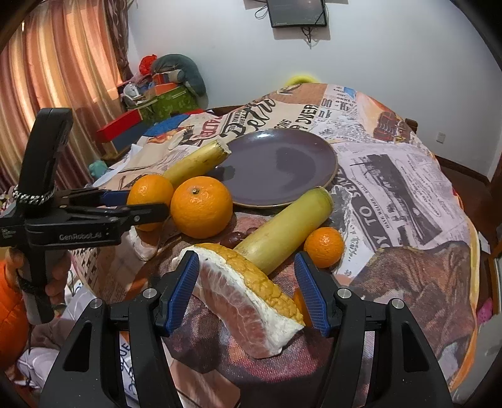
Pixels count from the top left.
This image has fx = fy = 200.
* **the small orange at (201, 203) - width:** 6 centimeters
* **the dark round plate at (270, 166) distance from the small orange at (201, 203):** 15 centimeters
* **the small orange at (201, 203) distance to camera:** 18 centimeters
